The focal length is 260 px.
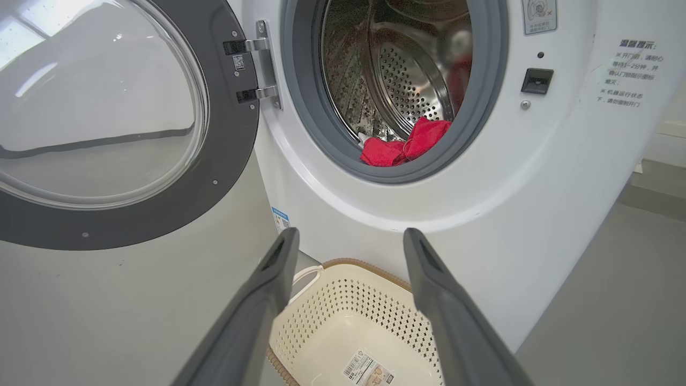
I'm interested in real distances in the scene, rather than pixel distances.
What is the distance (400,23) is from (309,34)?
0.991ft

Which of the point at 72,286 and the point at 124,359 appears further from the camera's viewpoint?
the point at 72,286

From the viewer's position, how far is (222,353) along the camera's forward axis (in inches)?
2.23

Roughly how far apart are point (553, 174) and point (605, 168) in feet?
0.128

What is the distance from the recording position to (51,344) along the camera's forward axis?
1.791 feet

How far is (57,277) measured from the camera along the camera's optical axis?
71.7 centimetres

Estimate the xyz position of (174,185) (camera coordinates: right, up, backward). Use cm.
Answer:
(-26.6, 1.0, -42.0)

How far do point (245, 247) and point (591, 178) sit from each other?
2.495 feet

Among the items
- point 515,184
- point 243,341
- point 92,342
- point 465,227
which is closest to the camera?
point 243,341

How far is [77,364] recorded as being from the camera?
50.9 centimetres

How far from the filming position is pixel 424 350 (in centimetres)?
45.5

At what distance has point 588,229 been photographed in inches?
9.91

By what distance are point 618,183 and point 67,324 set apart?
1.015 m

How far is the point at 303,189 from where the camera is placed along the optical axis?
0.551 m

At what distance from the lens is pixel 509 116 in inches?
10.63

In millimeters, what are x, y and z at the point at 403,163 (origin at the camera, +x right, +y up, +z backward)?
(100, 44, -420)

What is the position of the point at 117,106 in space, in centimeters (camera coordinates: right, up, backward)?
(-30.9, 11.7, -35.4)

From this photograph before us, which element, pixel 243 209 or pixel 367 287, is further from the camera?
pixel 243 209

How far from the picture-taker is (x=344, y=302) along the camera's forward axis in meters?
0.540

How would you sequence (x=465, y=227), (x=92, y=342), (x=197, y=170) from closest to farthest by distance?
(x=465, y=227) < (x=197, y=170) < (x=92, y=342)

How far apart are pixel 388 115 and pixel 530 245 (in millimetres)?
513

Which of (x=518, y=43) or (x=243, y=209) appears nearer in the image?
(x=518, y=43)

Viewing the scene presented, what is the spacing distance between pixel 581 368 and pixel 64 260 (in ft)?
4.337
